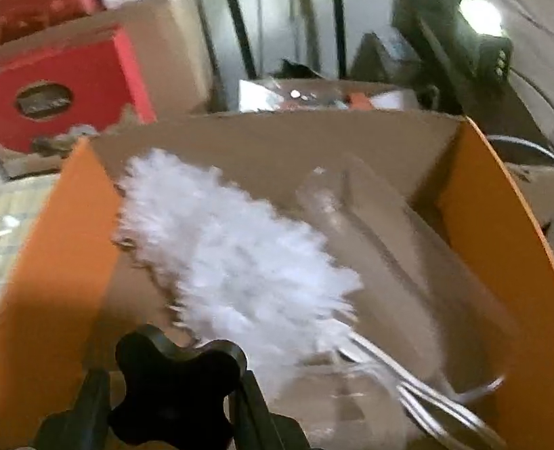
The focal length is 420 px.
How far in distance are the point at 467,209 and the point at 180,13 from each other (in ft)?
1.927

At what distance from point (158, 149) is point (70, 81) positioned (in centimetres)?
42.2

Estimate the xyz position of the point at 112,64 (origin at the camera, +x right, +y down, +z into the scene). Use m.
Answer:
(-0.247, -0.263, 0.593)

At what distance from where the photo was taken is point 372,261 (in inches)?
12.20

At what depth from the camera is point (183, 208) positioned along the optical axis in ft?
0.897

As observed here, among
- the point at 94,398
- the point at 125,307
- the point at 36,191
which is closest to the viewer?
the point at 94,398

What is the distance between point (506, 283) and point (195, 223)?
0.203m

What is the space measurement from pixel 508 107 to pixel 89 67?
2.087 feet

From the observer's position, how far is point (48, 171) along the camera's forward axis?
724 millimetres

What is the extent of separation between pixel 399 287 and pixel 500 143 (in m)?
0.288

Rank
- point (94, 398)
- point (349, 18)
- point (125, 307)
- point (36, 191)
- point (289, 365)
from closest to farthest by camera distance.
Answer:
point (94, 398), point (289, 365), point (125, 307), point (36, 191), point (349, 18)

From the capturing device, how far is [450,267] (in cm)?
30.2

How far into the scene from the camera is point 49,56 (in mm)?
563

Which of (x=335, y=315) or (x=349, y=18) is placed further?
(x=349, y=18)

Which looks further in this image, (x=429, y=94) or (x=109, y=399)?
(x=429, y=94)

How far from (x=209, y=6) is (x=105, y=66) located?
1.478 feet

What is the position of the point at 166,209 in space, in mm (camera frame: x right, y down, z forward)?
(-74, -11, 275)

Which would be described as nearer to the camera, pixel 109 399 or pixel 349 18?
pixel 109 399

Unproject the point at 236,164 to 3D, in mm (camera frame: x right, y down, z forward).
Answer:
(-30, -47, 318)

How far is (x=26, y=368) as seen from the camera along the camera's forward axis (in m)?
0.190

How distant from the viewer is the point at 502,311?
0.236 meters

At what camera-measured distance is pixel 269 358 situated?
22.0cm

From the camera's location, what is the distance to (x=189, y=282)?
0.786 ft
